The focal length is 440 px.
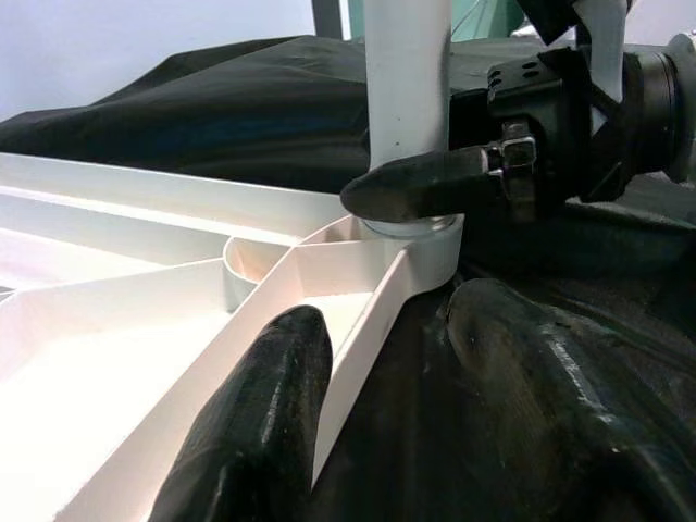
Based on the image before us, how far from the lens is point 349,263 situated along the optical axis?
0.210 m

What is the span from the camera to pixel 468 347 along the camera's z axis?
3.56 inches

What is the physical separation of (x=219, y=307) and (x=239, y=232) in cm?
4.7

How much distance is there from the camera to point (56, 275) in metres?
0.268

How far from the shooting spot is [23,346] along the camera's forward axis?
0.681ft

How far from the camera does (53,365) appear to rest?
0.209 meters

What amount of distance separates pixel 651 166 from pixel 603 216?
79mm

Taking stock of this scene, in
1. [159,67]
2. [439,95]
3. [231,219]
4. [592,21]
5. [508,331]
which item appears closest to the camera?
[508,331]

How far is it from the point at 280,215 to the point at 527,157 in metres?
0.133

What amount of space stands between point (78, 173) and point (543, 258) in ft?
0.978

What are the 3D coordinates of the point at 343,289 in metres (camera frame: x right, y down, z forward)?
(-0.005, 0.015, 0.215)

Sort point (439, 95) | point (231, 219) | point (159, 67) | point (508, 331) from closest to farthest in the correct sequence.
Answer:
point (508, 331) → point (439, 95) → point (231, 219) → point (159, 67)

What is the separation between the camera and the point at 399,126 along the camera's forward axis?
19.0 cm

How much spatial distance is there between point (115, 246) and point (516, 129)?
24.2 centimetres

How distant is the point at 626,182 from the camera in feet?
0.539

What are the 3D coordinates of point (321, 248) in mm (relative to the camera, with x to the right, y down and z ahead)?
(-14, -5, 206)

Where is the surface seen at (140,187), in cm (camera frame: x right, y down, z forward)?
(-13.3, -4.5, 27.8)

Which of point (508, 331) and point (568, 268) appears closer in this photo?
point (508, 331)

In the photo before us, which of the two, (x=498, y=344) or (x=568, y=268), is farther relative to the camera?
(x=568, y=268)

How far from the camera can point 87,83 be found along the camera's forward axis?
0.529 m

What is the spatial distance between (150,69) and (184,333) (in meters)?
0.494

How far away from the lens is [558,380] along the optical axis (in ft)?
0.203

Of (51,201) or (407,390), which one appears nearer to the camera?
(407,390)
